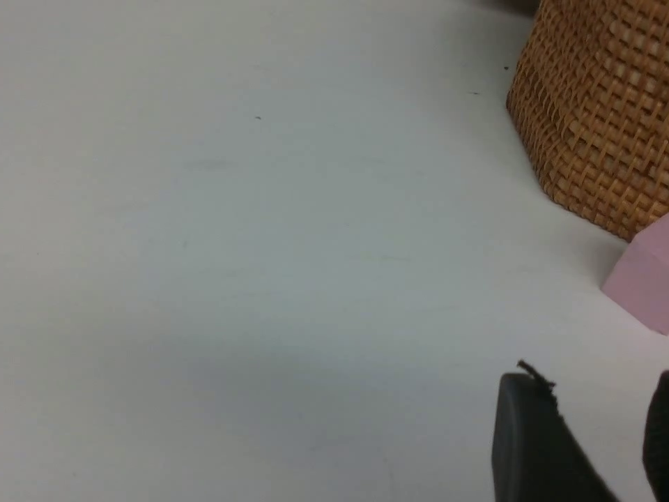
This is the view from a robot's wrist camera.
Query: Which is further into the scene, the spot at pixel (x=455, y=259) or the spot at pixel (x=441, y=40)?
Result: spot at pixel (x=441, y=40)
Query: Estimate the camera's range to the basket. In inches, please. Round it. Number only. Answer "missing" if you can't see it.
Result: 11
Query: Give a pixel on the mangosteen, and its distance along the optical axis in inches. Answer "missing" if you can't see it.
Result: missing
